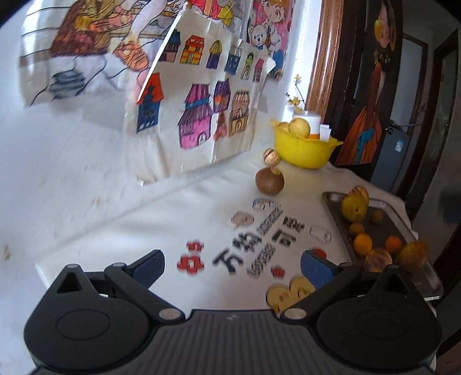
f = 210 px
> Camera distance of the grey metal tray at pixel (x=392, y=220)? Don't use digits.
Forty centimetres.
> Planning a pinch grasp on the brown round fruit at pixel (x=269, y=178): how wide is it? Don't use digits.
Six centimetres.
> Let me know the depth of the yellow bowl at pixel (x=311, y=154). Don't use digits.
Fifty-four centimetres.
